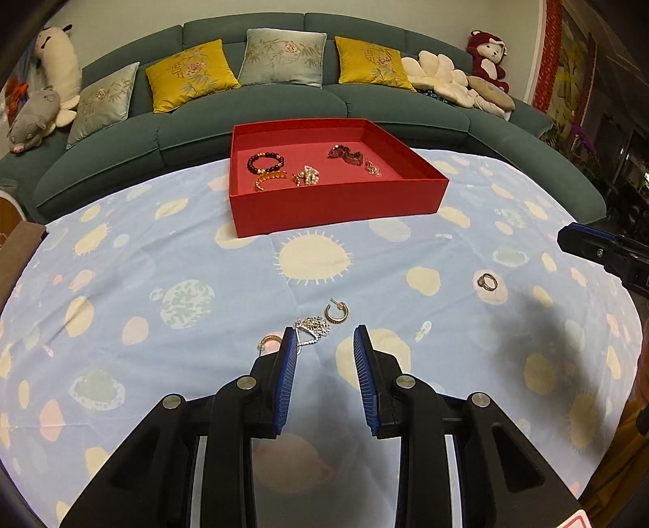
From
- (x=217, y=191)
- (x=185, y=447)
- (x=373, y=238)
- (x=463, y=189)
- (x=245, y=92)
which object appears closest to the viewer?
(x=185, y=447)

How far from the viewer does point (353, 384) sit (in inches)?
6.09

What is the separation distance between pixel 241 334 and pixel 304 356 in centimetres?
4.9

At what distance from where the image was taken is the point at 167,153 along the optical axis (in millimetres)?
680

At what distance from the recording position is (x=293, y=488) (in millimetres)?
107

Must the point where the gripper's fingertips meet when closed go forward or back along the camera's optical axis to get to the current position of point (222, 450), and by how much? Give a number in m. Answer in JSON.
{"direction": "back", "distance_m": 0.081}

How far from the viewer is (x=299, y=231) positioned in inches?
9.74

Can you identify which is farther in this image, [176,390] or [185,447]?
[176,390]

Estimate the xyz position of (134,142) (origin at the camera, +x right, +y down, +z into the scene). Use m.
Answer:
(-0.675, -0.462, 0.606)

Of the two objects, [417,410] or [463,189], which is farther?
[463,189]

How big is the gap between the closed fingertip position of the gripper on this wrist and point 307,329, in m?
0.051

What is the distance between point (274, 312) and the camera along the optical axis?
0.613 ft

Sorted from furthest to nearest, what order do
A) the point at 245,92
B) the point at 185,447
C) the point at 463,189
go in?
the point at 245,92, the point at 463,189, the point at 185,447

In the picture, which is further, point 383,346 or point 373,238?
point 373,238

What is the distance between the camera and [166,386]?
0.139m

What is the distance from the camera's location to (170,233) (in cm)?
23.8

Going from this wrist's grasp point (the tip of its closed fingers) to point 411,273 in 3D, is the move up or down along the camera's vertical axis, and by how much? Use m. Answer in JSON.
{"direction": "up", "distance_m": 0.035}

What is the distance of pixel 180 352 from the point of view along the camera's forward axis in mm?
158

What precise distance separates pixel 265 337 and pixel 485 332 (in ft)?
0.597

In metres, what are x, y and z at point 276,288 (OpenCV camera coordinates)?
(-0.040, 0.012, 0.202)

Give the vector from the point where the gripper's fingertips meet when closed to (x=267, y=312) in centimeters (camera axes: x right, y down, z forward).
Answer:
(-4.4, -0.5, 5.6)

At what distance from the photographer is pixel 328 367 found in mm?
162

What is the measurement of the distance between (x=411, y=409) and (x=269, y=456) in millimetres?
105

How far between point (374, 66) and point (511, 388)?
1.438 m

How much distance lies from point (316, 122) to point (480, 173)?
33.5 cm

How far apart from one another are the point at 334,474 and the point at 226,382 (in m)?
0.092

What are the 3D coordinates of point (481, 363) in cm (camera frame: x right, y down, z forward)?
(12.4, 7.2, 16.4)
